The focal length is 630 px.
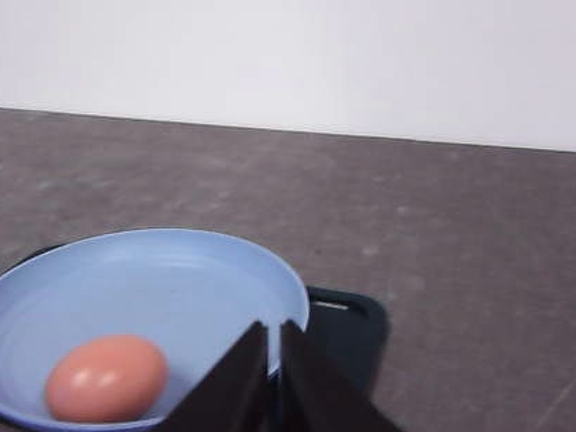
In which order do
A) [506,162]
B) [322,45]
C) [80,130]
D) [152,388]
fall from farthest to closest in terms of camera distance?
[80,130], [322,45], [506,162], [152,388]

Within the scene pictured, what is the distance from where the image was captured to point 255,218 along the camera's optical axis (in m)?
0.55

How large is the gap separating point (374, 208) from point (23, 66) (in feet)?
1.76

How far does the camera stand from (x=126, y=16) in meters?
0.76

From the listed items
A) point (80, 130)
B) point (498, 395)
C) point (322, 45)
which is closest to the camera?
point (498, 395)

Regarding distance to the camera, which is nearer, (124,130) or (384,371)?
(384,371)

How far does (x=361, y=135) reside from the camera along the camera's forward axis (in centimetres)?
75.2

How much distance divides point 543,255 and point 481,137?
0.26m

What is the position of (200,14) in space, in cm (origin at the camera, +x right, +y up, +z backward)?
(-10.4, 23.9, -73.7)

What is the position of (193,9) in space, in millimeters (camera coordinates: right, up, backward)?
(-113, 246, -737)

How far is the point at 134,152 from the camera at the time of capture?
0.70 meters

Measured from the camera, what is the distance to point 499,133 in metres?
0.71

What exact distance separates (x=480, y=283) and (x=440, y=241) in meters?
0.07

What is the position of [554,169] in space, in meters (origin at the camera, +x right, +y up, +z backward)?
(0.272, 0.048, -0.653)

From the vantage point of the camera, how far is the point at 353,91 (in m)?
0.73

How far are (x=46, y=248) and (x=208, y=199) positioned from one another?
15.6 cm

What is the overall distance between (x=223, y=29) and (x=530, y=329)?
0.50 meters

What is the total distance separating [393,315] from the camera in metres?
0.42

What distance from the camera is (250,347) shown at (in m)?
0.11

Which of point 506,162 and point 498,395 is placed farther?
point 506,162

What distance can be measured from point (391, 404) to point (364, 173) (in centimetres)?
33.0

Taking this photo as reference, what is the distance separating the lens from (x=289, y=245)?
1.649 feet

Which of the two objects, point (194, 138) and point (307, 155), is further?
point (194, 138)
